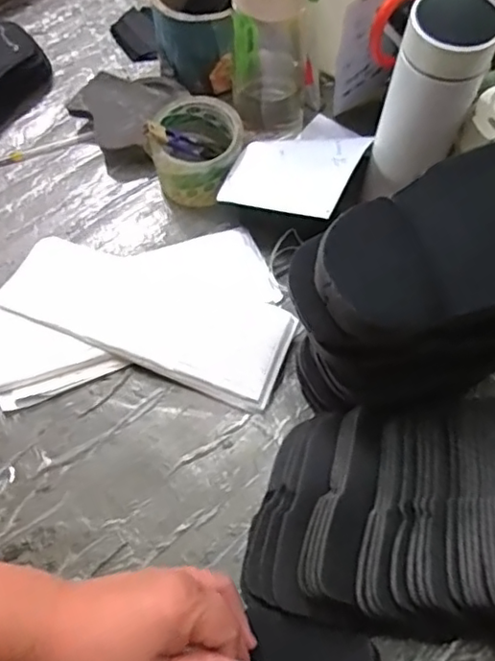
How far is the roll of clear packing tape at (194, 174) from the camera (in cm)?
61.0
